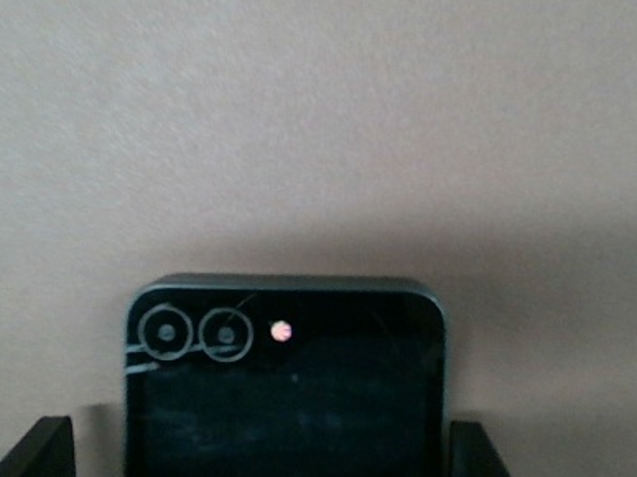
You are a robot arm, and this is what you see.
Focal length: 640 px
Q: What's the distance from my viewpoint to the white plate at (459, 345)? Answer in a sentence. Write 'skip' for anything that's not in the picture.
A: skip
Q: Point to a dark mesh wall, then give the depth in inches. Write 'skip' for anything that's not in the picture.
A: skip
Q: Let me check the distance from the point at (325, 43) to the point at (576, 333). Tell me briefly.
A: Looks like 3.5 inches.
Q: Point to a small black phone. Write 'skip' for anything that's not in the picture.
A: (285, 433)
